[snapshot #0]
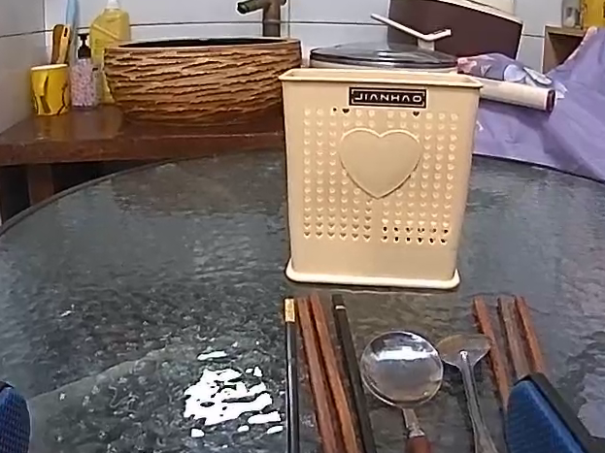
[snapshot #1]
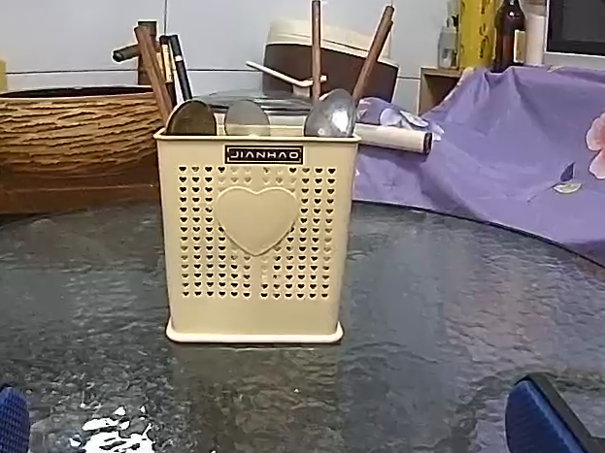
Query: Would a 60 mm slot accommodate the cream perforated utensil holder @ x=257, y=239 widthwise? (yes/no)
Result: No
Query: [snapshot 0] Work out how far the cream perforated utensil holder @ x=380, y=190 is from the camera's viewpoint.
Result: That's 424 mm.
